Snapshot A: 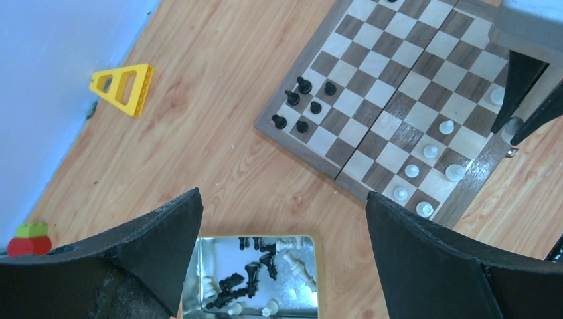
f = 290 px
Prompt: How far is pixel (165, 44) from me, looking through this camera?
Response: 51.9 cm

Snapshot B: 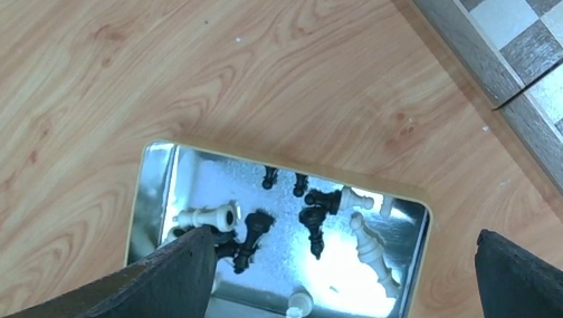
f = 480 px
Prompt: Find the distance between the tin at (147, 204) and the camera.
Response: 34.8 cm

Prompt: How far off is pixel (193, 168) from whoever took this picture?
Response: 37.0 cm

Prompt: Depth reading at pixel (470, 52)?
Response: 29.0 cm

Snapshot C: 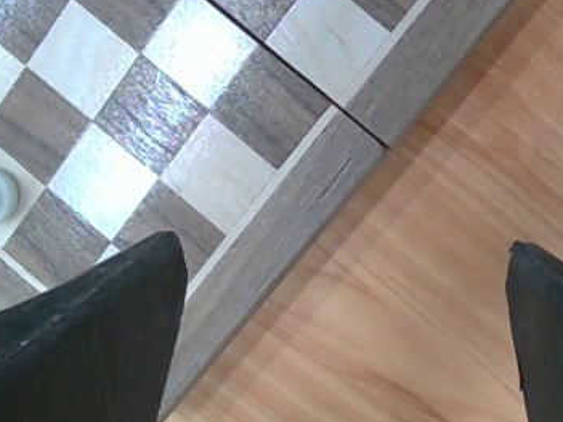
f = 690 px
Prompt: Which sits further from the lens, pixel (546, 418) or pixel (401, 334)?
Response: Pixel (401, 334)

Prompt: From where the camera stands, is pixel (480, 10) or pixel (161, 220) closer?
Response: Pixel (480, 10)

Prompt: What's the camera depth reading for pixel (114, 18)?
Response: 23.7 cm

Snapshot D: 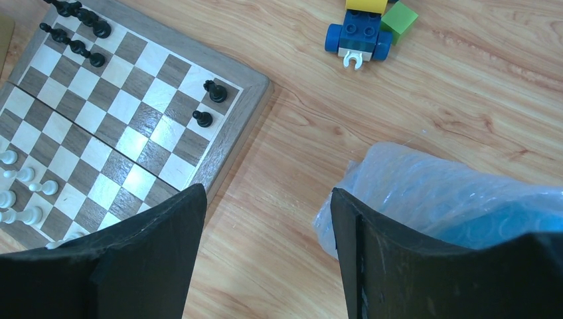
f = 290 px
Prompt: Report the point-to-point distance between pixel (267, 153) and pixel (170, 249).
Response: 20.5 cm

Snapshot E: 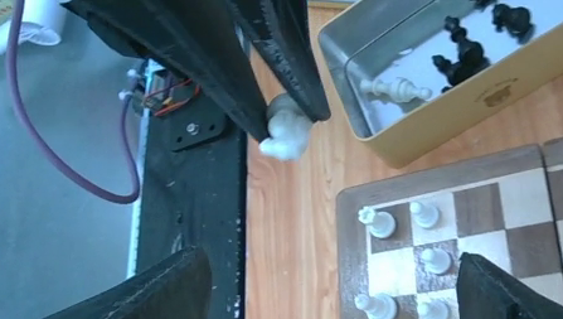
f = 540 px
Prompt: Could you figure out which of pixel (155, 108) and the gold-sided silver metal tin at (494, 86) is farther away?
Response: Pixel (155, 108)

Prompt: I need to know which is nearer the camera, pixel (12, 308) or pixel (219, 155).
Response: Pixel (219, 155)

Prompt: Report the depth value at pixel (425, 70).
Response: 40.7 cm

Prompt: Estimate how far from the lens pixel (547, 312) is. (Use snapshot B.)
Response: 9.0 cm

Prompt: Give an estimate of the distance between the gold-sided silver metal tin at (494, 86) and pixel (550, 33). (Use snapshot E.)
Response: 4.6 cm

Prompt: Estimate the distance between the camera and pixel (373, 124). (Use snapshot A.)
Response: 37.0 cm

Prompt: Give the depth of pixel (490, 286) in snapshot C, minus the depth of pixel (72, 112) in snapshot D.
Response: -7.0 cm

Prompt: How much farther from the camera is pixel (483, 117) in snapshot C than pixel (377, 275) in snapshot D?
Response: 15.9 cm

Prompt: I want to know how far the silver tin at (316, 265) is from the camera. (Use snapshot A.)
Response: 35.0 cm

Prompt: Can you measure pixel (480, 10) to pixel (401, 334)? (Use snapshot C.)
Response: 12.2 cm

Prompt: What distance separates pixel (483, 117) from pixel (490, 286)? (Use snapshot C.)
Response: 6.2 cm

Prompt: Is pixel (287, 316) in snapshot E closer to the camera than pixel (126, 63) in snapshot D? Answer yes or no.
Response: No

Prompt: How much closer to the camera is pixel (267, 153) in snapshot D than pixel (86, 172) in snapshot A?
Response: 23.1 cm

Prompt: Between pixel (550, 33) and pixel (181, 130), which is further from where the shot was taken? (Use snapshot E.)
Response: Pixel (181, 130)

